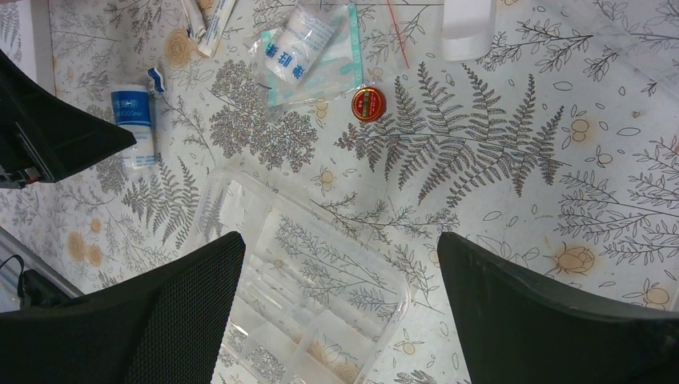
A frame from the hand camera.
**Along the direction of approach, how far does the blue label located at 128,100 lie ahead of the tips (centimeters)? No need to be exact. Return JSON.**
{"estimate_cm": 21}

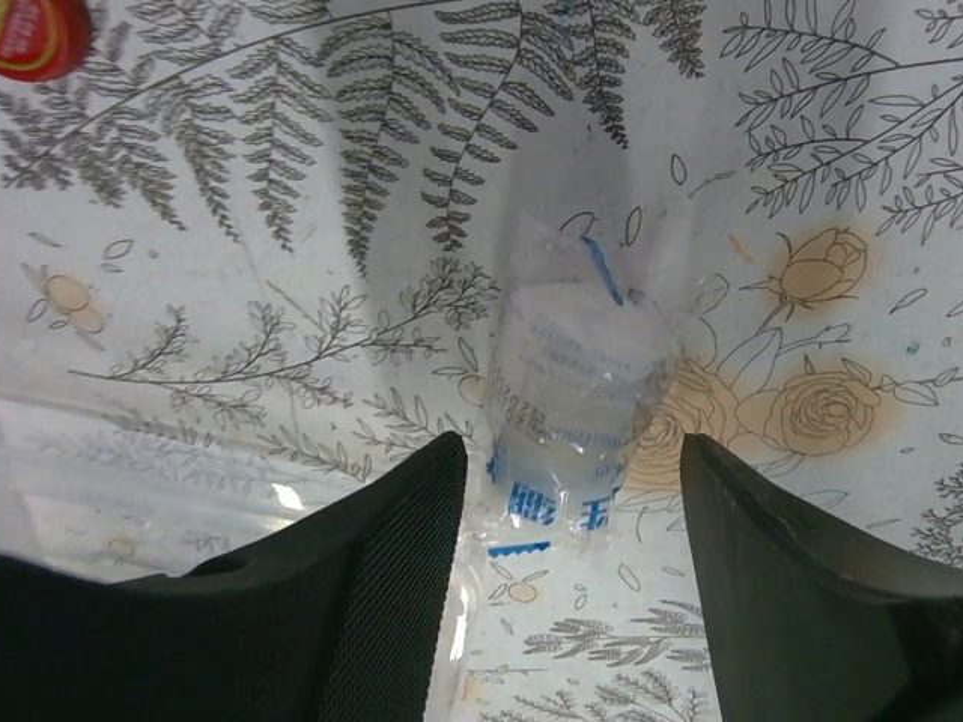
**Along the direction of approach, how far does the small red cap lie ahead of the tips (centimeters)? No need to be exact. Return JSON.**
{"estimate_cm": 5}

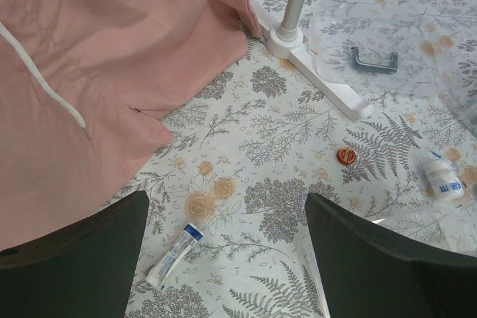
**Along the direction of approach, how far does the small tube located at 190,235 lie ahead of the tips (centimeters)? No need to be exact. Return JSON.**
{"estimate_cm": 8}

